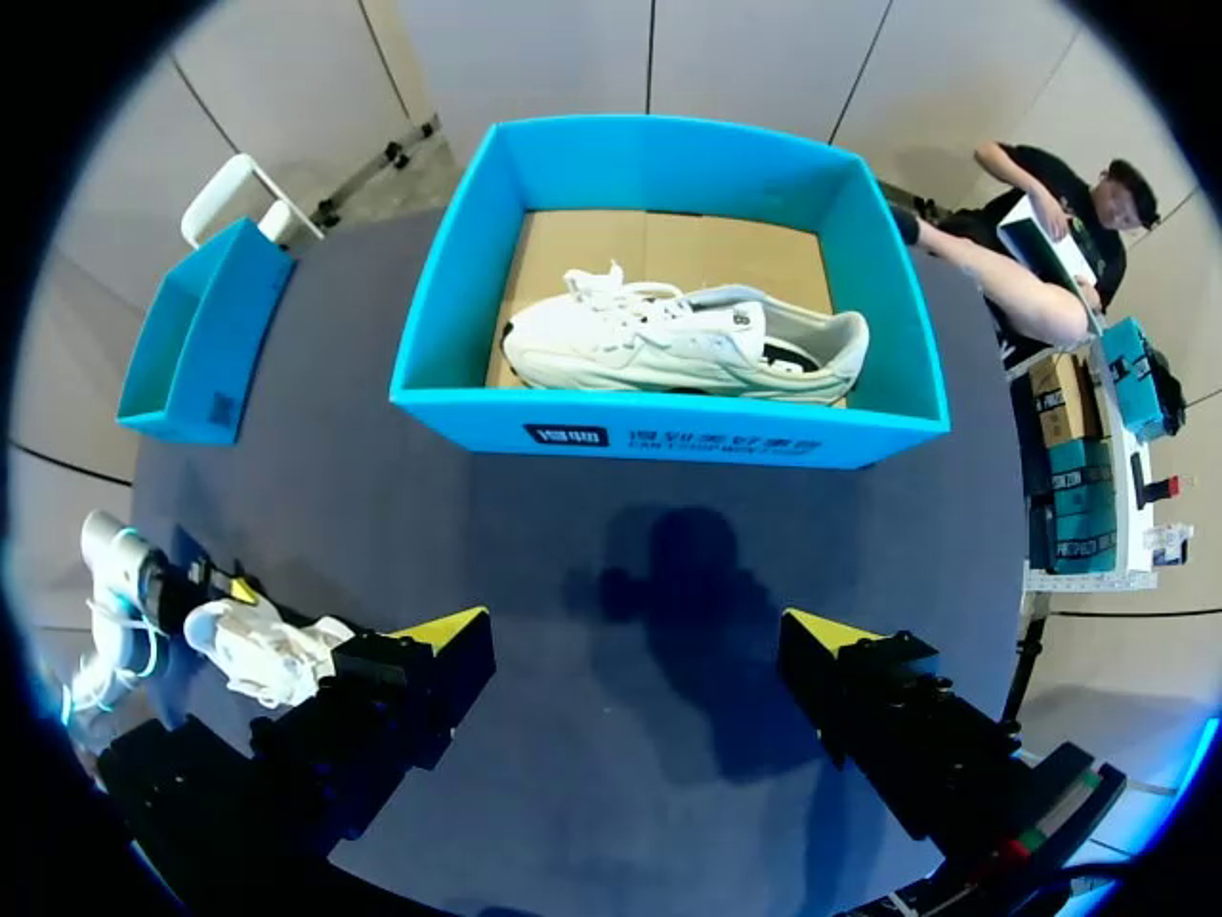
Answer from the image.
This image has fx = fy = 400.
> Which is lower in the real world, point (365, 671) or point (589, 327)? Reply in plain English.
Point (589, 327) is lower.
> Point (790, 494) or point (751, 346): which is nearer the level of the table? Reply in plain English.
Point (790, 494) is lower.
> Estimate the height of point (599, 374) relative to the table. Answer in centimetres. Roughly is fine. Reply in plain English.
It's 7 cm up.
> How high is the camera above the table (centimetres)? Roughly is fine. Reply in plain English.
The camera is at 34 cm.
